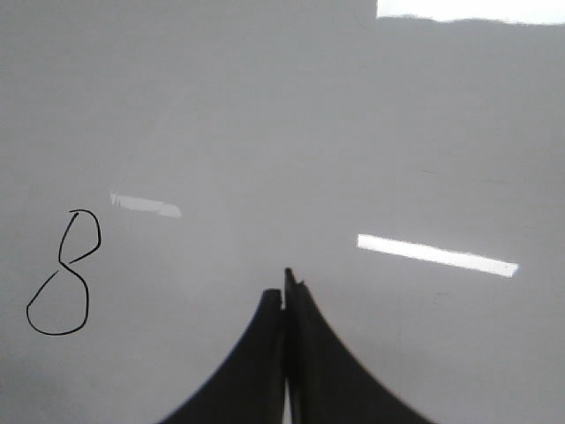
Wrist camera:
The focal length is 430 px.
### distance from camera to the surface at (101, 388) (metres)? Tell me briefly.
Looks like 0.410 m.

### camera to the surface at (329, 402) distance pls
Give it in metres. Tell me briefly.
About 0.066 m.

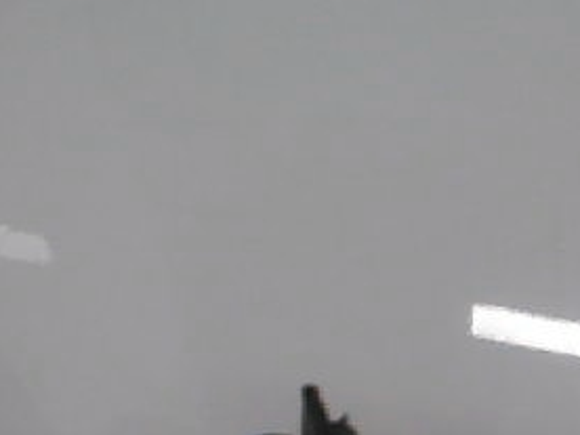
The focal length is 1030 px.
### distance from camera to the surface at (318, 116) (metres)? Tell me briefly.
Looks like 0.404 m.

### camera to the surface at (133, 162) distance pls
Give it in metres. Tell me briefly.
About 0.421 m.

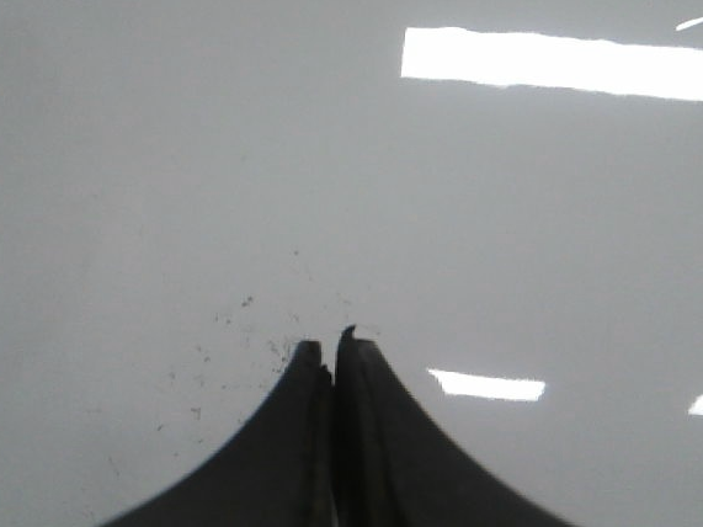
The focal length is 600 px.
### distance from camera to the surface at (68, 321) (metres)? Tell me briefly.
Looks like 0.350 m.

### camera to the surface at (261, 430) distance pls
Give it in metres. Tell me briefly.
About 0.086 m.

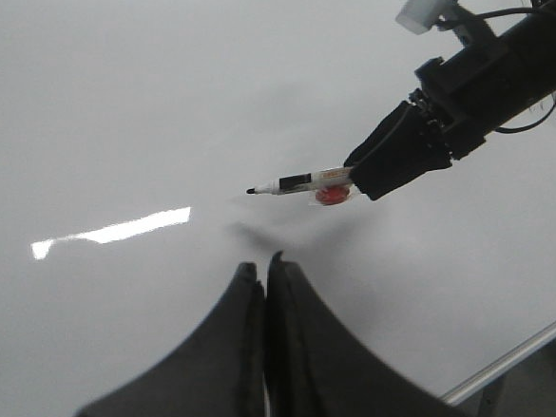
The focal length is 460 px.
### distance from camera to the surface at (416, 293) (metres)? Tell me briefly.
Looks like 0.514 m.

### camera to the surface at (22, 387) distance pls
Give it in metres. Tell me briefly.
About 0.332 m.

